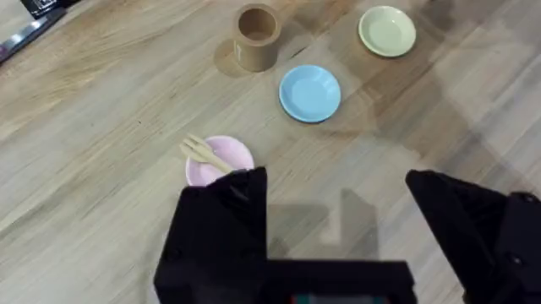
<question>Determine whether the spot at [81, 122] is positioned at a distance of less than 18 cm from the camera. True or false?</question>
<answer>False.</answer>
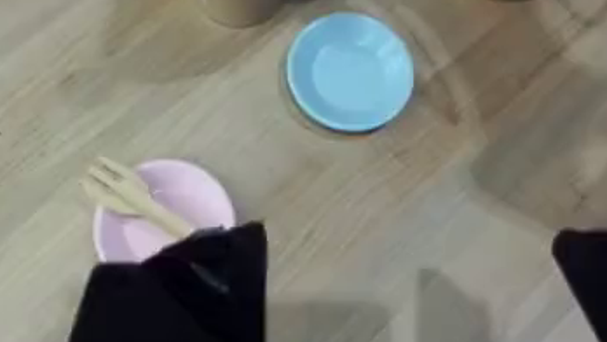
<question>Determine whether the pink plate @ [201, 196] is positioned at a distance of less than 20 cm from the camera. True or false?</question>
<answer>False.</answer>
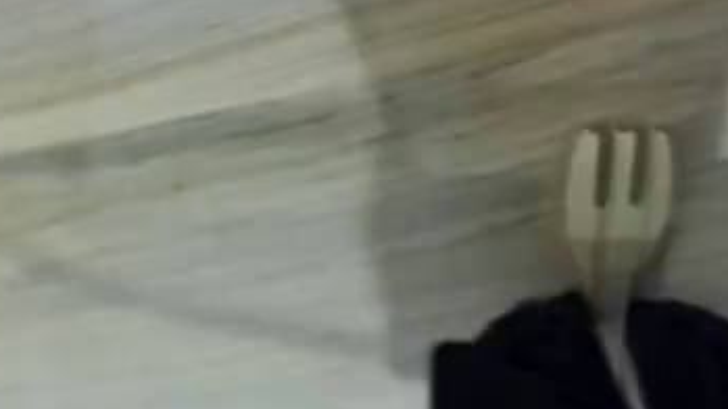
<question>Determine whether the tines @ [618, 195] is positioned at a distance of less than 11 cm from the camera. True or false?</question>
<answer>False.</answer>
